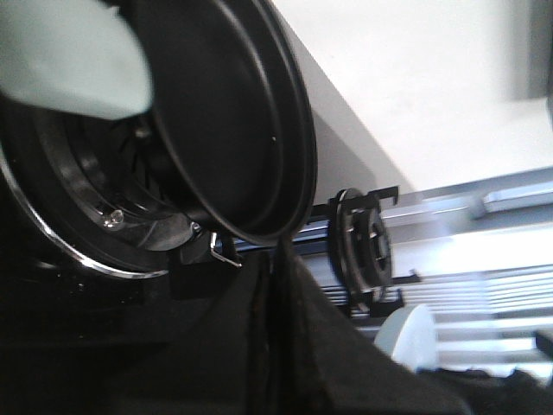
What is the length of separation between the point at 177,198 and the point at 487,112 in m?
0.788

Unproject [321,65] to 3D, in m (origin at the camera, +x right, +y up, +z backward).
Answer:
(0.069, 0.192, -0.656)

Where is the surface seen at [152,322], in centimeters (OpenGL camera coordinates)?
(-7.3, -7.7, -25.0)

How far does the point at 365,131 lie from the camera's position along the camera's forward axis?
848 millimetres

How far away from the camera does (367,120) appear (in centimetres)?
83.4

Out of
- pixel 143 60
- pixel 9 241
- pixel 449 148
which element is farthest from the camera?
pixel 449 148

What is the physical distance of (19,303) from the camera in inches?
7.32

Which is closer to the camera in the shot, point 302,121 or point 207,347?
point 207,347

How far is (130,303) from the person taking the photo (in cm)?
23.8

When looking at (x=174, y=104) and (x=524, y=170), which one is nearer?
(x=174, y=104)

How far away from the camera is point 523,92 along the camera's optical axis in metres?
0.748

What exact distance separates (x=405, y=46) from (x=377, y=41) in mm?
45

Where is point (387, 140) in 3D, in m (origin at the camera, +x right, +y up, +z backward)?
(0.240, 0.108, -0.927)

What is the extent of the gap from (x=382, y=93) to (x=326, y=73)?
4.86 inches

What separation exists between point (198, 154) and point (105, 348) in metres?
0.110

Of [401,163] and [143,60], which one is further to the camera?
[401,163]

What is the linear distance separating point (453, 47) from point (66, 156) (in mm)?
582

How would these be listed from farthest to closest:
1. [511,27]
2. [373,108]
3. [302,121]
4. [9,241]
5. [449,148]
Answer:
[449,148] → [373,108] → [511,27] → [302,121] → [9,241]

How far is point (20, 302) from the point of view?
0.612 feet

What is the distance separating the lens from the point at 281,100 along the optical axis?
297 millimetres

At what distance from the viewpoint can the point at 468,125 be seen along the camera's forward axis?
86.4 cm

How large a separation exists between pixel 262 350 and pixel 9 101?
0.557ft

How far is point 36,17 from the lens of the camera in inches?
3.17
